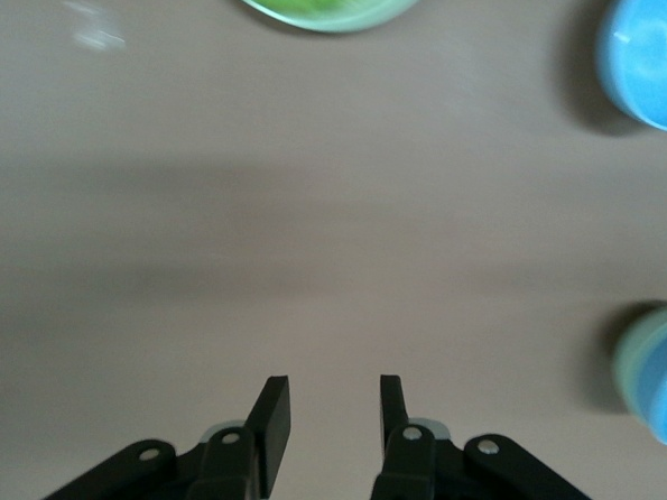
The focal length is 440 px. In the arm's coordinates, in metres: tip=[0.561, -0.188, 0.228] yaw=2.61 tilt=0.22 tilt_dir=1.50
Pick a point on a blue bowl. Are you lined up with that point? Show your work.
Blue bowl: at (656, 57)
Where the gripper would land: (323, 233)
Gap right in the picture ≈ 0.284 m
Gap up in the picture ≈ 0.144 m
Picture right, in the arm's axes = (cos(yaw), sin(yaw)) = (cos(2.61), sin(2.61)) = (-0.862, 0.507)
Picture up, in the arm's axes = (-sin(yaw), cos(yaw)) = (-0.507, -0.862)
Move = gap right * picture right + gap up * picture up = 0.284 * (-0.862, 0.507) + 0.144 * (-0.507, -0.862) = (-0.318, 0.020) m
Goal = tip + move = (0.561, -0.188) + (-0.318, 0.020) = (0.243, -0.168) m
Length of the move = sqrt((-0.318)^2 + 0.020^2) = 0.319 m
Lined up (within 0.02 m)? 0.319 >= 0.02, so no
